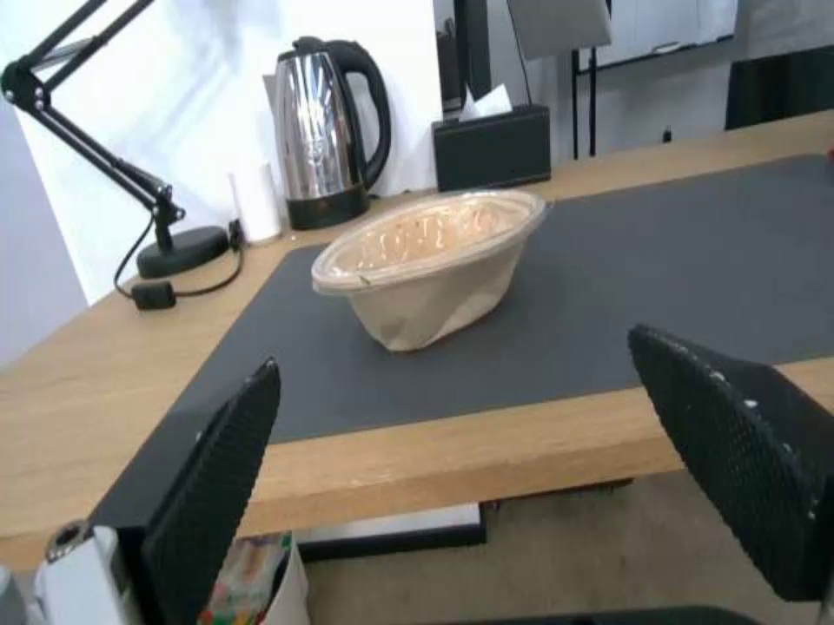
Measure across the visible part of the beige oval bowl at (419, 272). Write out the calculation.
Real size: about 15.9 cm
Endpoints: (350, 302), (541, 221)
Size in the image = sqrt((541 - 350)^2 + (302 - 221)^2) = 207 px
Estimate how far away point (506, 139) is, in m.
0.741
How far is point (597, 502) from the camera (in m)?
1.325
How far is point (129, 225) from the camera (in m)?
0.922
